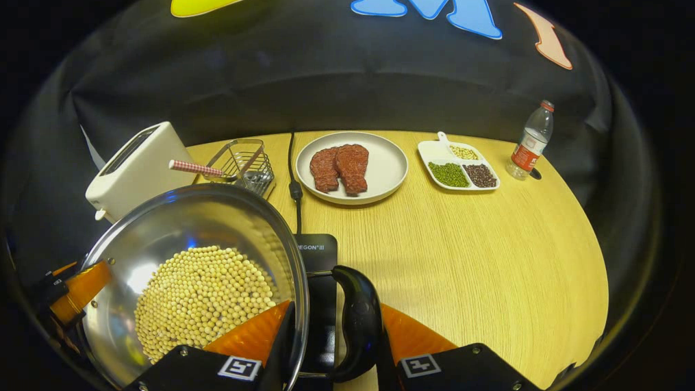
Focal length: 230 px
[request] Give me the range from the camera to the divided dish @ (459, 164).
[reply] Approx. 41.9 centimetres
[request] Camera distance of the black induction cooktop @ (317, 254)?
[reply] Approx. 22.3 centimetres
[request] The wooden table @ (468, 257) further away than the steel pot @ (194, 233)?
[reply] Yes
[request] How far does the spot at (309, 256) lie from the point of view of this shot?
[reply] Approx. 22.1 centimetres
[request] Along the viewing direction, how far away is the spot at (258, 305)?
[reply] Approx. 15.5 centimetres
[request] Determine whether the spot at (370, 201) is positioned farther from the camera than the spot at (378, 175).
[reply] No
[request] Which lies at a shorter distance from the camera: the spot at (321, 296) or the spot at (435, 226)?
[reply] The spot at (321, 296)
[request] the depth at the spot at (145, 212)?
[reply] Approx. 16.8 centimetres
